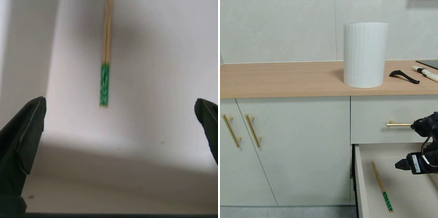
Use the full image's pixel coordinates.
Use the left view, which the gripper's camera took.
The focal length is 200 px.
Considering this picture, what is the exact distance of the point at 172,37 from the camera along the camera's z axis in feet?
1.087

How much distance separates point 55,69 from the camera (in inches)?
13.40

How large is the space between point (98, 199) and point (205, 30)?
1.069 ft

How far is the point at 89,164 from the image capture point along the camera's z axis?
13.72 inches

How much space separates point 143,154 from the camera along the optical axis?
1.119ft

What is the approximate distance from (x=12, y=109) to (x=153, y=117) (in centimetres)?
21.7

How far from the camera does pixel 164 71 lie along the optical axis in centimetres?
33.4

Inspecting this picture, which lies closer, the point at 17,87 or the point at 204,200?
the point at 17,87

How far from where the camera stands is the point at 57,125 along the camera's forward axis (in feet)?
1.144

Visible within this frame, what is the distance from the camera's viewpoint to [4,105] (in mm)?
225

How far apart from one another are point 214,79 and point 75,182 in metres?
0.297

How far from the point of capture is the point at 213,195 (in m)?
0.334

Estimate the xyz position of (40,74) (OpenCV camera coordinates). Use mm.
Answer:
(-107, -54, 305)

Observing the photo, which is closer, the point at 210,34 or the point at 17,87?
the point at 17,87

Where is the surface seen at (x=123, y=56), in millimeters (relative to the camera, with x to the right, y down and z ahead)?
(24, -89, 336)

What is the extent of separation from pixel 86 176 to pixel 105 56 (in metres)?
0.213
